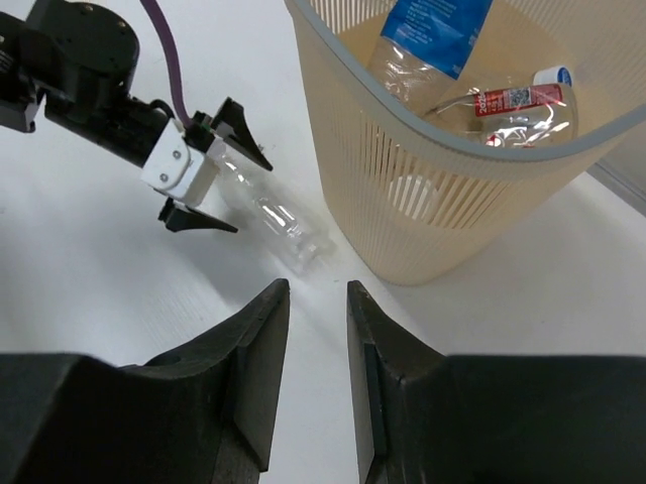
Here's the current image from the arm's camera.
Q: Range to the spot at (382, 272)? (Unit: inches)
A: 17.7 inches.
Q: Range to the tall beige slatted bin near (444, 213)? (Unit: inches)
A: 10.3 inches.
Q: Range to the spot at (228, 104)? (Unit: inches)
A: 14.0 inches.
Q: Range to the spot at (222, 134)? (Unit: inches)
A: 14.7 inches.
